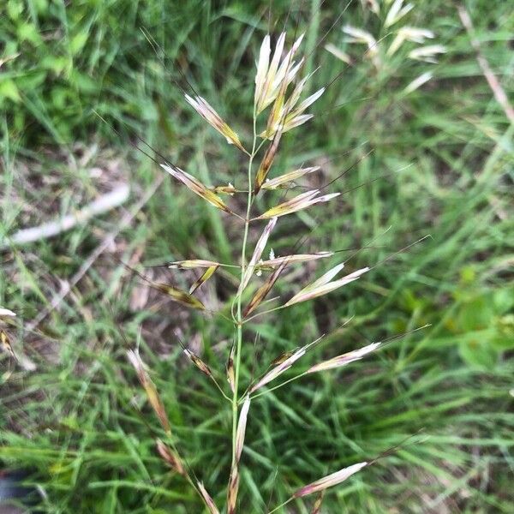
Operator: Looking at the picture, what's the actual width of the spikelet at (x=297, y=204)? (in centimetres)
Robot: About 0.3 centimetres.
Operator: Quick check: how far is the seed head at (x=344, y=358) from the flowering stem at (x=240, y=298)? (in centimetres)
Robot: About 2.5 centimetres.
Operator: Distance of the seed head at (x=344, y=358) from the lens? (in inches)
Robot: About 6.5 inches.
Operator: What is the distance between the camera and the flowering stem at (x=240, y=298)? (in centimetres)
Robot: About 16.0 centimetres.
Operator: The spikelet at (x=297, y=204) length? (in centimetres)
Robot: About 1.8 centimetres.
